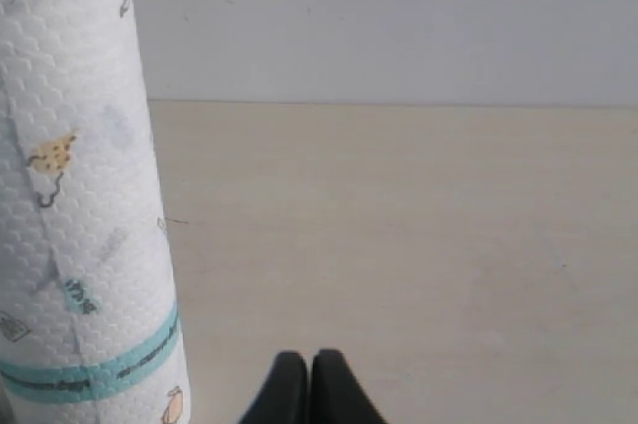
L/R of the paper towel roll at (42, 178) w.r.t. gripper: left
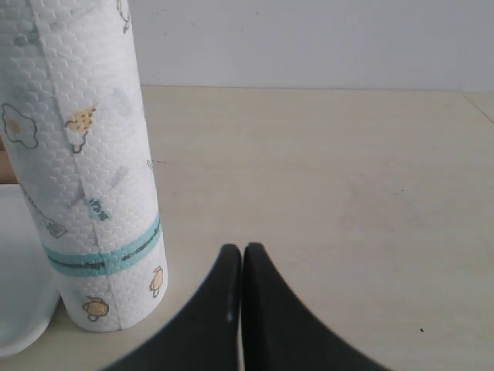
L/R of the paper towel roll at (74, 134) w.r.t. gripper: left
